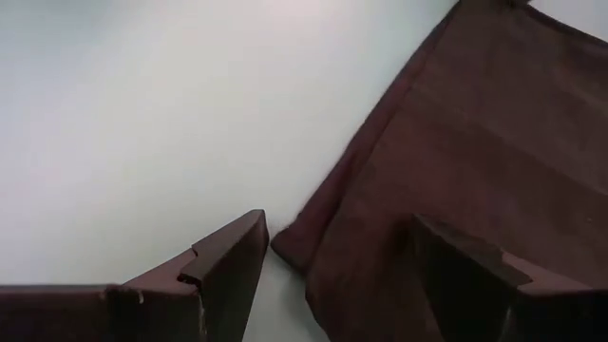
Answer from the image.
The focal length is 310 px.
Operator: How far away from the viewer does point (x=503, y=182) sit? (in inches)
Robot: Roughly 5.1 in.
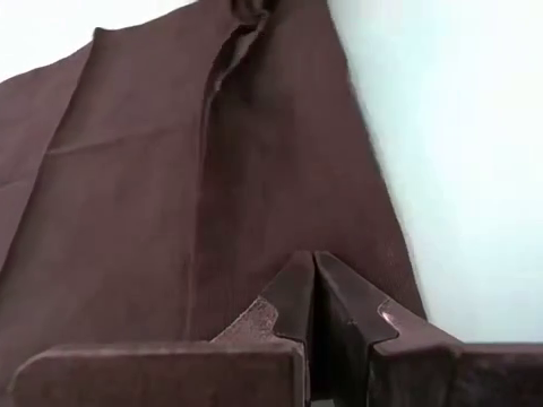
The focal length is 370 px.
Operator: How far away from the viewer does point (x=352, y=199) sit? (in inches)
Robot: Roughly 5.0 in.
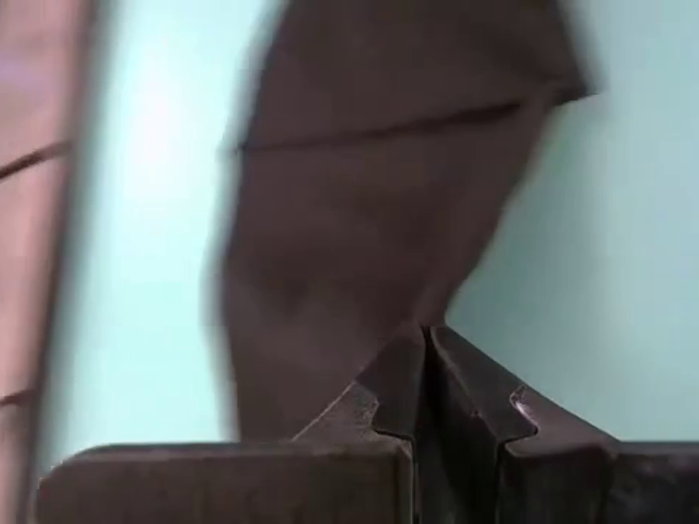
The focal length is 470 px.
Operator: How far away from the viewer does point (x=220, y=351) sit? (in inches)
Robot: Roughly 12.2 in.
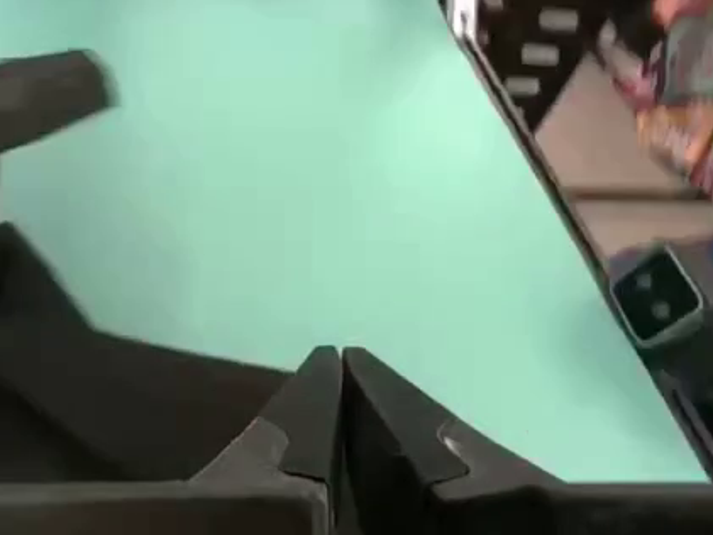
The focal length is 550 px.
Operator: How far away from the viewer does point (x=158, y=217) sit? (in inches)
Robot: Roughly 12.4 in.
